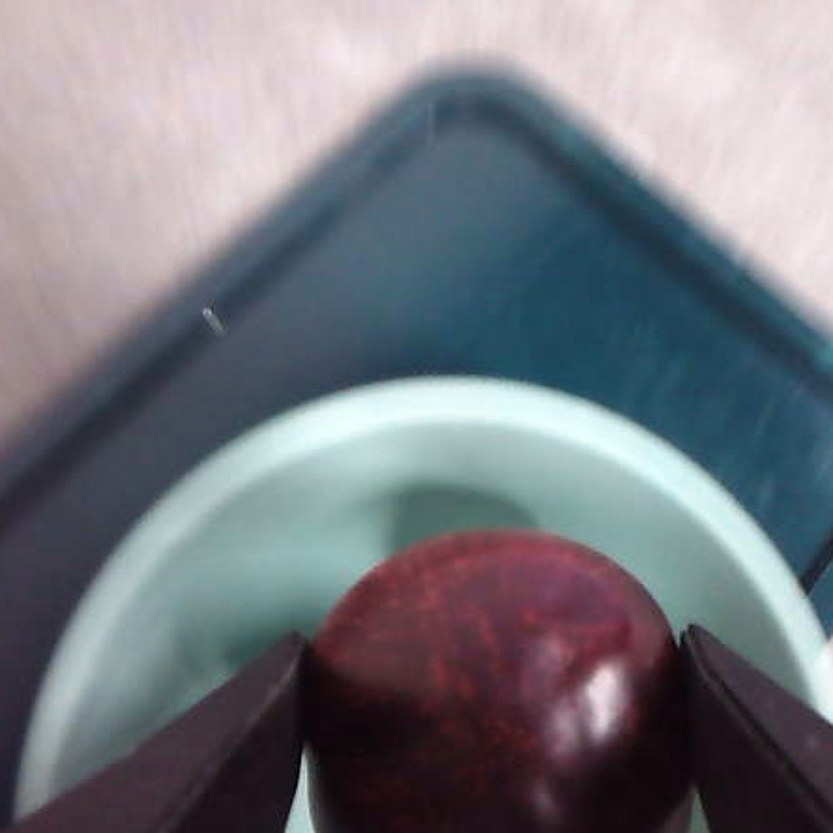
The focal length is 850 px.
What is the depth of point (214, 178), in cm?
21.3
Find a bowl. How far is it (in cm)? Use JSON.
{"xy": [246, 553], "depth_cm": 15.1}
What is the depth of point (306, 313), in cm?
20.3
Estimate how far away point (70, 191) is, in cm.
20.6
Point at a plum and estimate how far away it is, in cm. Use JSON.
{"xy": [498, 730], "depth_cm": 9.4}
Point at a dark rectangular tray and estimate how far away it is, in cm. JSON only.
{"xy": [474, 238], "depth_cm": 21.5}
